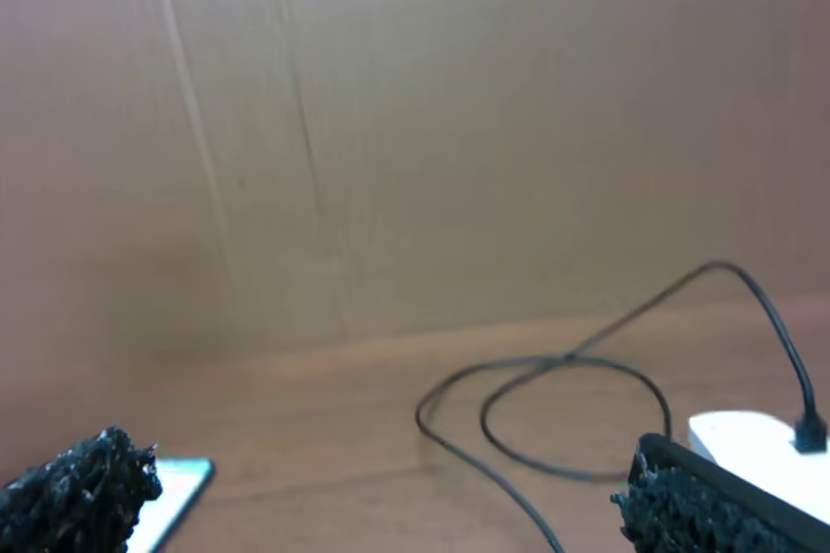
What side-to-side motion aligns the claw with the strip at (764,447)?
22.1 centimetres right
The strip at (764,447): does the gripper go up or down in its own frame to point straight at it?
down
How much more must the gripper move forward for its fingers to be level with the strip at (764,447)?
15.4 centimetres
